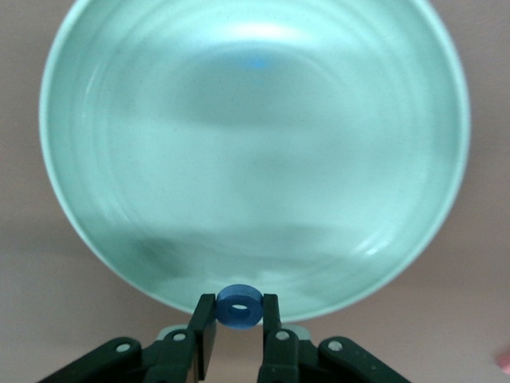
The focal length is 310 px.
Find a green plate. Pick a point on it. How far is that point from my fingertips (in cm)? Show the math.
Where the fingertips would meet: pixel (238, 311), depth ≈ 16.4 cm
Green plate: pixel (273, 145), depth ≈ 16.5 cm
Ahead = object depth - fingertip depth = 16.5 - 16.4 = 0.1 cm
Right of the fingertips ≈ 1.9 cm
Down from the fingertips ≈ -8.9 cm
Straight-line distance = √(ahead² + right² + down²) = √(0.1² + 1.9² + (-8.9)²) = 9.1 cm
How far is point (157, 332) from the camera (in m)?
0.242
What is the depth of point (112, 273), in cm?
21.4
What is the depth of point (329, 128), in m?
0.160
